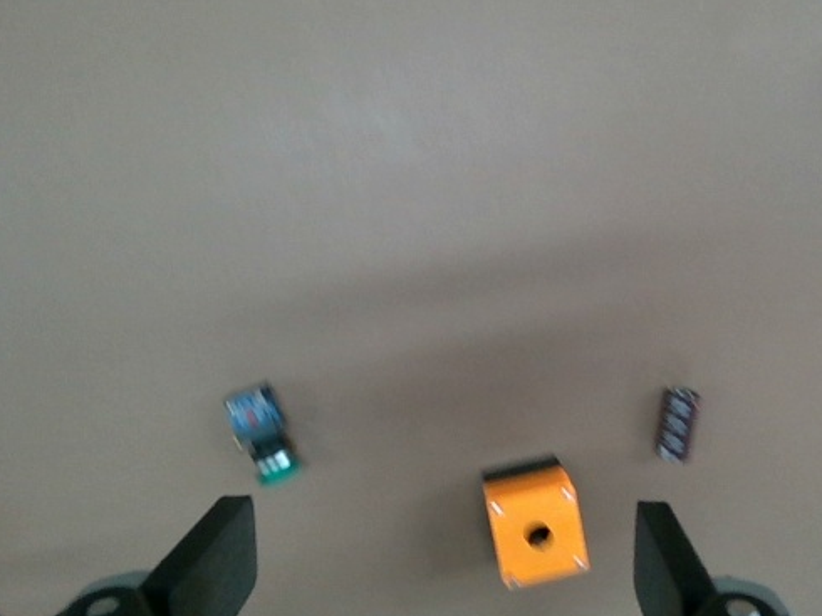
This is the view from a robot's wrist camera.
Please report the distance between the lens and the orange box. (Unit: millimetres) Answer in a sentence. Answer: In this image, the depth of the orange box is roughly 530 millimeters.
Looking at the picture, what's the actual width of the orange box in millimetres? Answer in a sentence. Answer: For the orange box, the width is 73 millimeters.
